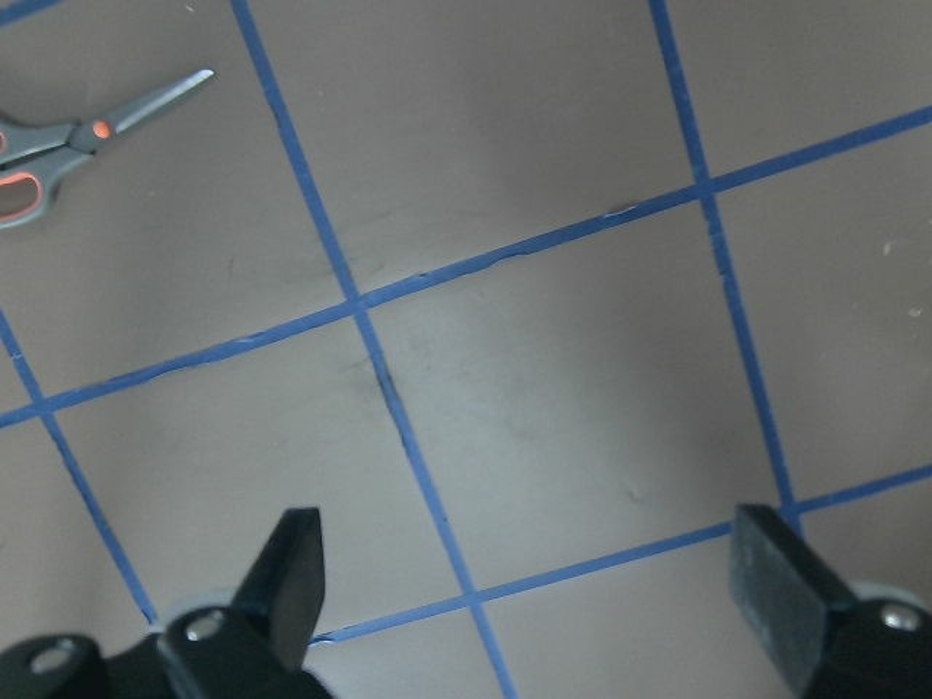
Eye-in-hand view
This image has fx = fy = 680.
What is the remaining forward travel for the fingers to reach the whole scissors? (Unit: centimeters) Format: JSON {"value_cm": 29.4}
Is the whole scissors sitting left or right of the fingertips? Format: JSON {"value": "left"}
